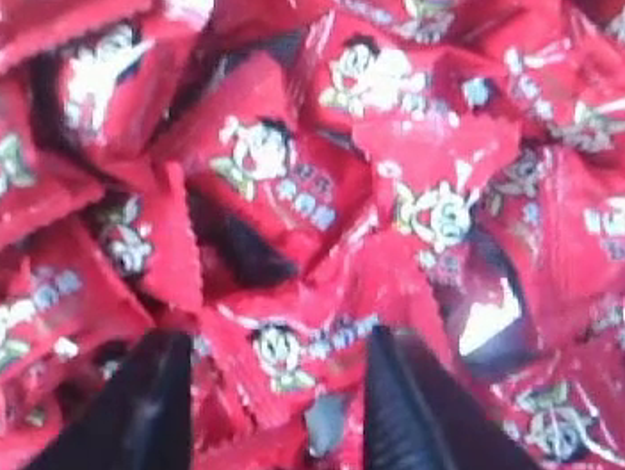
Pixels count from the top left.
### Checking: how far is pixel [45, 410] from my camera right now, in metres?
0.176m from the camera.

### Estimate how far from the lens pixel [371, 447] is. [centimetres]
Looks like 11.3cm.

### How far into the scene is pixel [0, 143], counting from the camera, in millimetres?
It's roughly 144mm from the lens.

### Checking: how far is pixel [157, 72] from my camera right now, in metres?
Close to 0.150m.

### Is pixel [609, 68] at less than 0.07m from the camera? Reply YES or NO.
NO

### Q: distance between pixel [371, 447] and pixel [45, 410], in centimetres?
Somewhere around 8.8cm.

